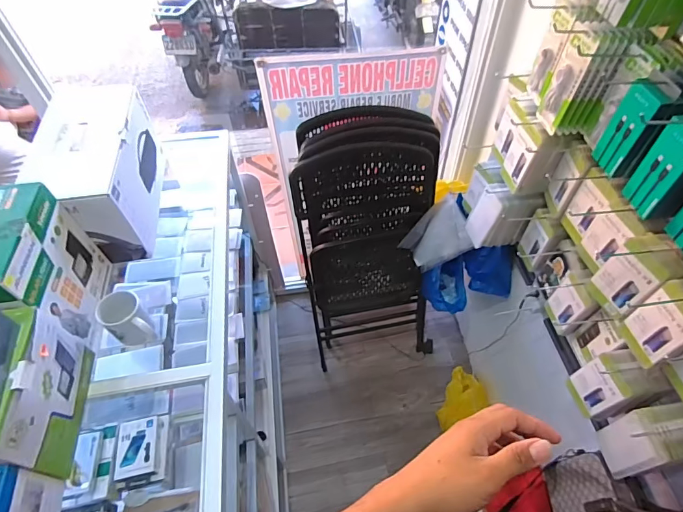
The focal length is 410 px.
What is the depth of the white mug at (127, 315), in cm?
84.4
